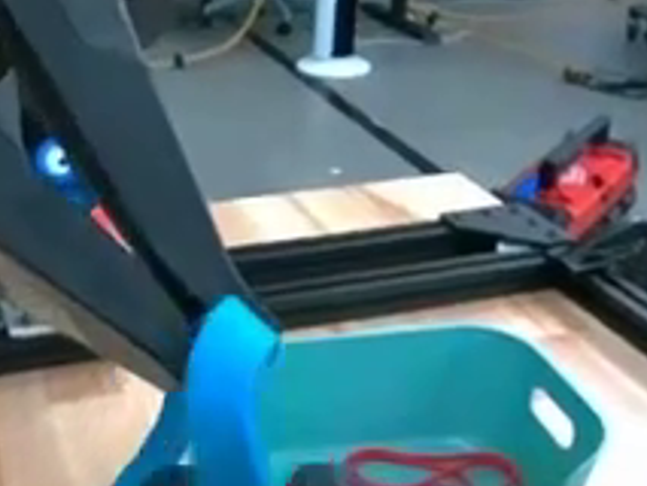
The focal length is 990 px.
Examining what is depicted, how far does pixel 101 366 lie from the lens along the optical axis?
51.8 centimetres

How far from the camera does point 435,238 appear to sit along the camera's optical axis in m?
0.653

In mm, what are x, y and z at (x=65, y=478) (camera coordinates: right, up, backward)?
(-116, -106, -428)

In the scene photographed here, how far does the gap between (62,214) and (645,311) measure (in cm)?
50.8

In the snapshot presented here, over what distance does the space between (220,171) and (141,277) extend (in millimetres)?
2918

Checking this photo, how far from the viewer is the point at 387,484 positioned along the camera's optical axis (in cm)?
43.6

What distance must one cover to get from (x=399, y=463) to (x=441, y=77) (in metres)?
3.588

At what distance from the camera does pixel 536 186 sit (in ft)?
6.670

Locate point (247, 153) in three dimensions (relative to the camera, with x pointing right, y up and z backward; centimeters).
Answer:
(-25.0, 27.7, -316.2)

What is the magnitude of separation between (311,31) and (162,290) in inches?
166.84

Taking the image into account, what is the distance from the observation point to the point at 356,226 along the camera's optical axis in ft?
2.332

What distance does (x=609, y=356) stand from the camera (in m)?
0.558

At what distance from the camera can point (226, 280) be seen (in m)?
0.111

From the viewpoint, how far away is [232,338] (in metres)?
0.106

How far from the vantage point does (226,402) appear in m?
0.104

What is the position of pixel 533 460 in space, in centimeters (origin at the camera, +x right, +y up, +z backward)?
(8.8, -9.4, -43.7)
